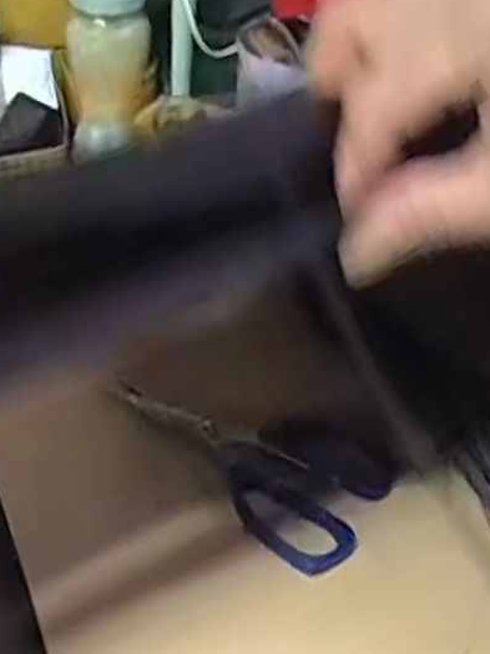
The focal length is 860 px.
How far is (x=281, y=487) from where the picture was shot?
1.623 feet

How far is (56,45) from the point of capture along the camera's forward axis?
69.4 cm

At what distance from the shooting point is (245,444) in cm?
51.0

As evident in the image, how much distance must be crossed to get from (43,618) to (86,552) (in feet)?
0.14

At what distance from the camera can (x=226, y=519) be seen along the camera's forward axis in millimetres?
479

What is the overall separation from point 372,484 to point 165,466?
0.392 feet

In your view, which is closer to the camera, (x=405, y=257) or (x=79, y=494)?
(x=405, y=257)

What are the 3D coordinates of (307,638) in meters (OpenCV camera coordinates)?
(0.031, 0.155, 0.434)

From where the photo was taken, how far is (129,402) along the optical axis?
0.53 metres

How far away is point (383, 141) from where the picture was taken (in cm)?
24.5

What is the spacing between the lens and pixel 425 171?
25.3 centimetres

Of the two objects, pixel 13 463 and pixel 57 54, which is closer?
pixel 13 463

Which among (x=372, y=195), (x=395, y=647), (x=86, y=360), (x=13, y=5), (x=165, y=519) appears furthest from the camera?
(x=13, y=5)

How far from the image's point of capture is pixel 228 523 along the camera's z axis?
477 mm

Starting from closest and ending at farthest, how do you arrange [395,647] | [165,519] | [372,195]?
[372,195] < [395,647] < [165,519]

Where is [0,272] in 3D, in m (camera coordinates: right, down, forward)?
(-0.159, -0.035, 0.547)

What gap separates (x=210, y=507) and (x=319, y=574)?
0.07 m

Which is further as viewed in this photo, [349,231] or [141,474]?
[141,474]

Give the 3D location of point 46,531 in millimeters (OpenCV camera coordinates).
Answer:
(-109, 112, 467)

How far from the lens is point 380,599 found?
448mm

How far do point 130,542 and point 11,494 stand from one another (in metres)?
0.07

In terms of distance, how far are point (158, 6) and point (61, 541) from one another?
459 millimetres

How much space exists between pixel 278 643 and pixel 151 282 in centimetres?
24.4
